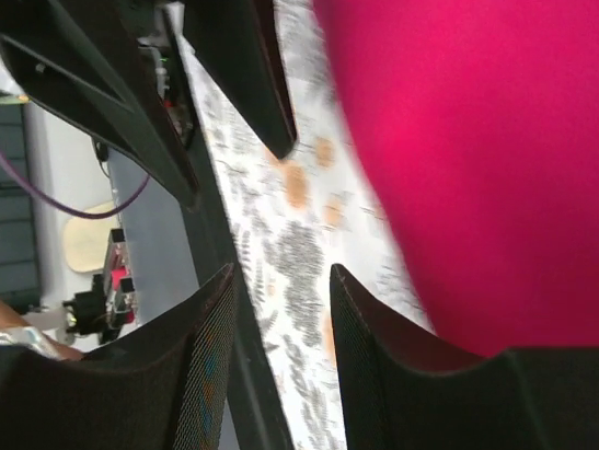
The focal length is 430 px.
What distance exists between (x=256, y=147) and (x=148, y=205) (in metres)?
0.37

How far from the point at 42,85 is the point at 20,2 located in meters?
0.03

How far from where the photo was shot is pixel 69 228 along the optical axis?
213.5cm

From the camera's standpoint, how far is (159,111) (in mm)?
126

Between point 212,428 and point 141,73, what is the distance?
0.10m

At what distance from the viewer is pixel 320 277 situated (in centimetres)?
27.9

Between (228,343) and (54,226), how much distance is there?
239.6 cm

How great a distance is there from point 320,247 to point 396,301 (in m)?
0.07

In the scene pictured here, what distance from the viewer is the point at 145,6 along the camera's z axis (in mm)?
162

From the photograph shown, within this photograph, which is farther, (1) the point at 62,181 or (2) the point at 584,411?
(1) the point at 62,181

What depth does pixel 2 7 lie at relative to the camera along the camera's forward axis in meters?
0.12

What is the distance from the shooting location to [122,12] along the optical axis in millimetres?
158

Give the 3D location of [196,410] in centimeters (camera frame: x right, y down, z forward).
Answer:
(-1.9, 3.5, 8.0)

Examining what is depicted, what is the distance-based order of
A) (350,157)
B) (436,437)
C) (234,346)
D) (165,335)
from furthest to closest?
(234,346) → (350,157) → (165,335) → (436,437)

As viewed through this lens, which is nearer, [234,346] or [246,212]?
[246,212]

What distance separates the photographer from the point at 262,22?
0.459ft

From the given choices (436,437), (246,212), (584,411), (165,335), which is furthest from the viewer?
(246,212)

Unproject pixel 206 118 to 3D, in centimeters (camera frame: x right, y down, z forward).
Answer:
(-9.1, -10.4, 41.6)

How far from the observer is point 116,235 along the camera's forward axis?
0.85m

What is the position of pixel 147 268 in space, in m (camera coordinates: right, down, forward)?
(-0.249, 0.072, 0.698)

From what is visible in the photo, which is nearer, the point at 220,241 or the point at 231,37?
the point at 231,37

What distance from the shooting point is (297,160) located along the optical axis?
11.33 inches

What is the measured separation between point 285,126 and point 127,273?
788mm
